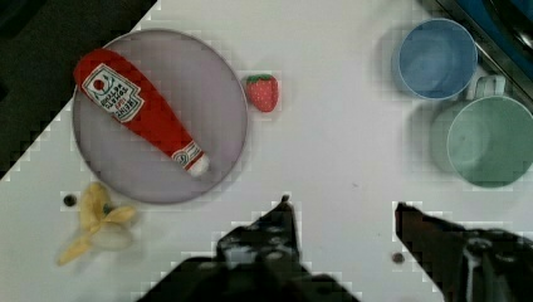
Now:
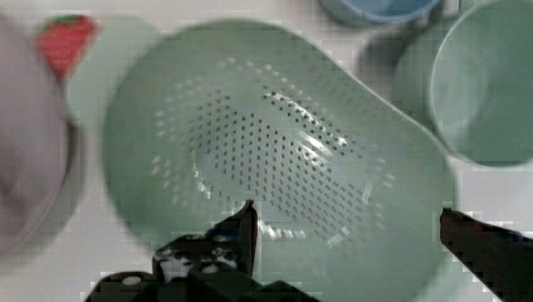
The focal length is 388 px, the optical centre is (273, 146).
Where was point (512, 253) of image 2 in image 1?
on the gripper
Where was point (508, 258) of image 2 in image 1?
on the gripper
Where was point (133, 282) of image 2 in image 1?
on the gripper
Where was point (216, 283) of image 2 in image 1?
on the gripper
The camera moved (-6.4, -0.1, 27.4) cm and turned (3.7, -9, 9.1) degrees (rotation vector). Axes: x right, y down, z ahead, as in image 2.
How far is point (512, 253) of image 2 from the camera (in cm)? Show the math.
Same point in image 1: it moves with the camera, so can't triangulate
Estimated depth ≈ 12.5 cm
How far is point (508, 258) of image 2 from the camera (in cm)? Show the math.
Same point in image 1: it moves with the camera, so can't triangulate
Estimated depth ≈ 12.7 cm
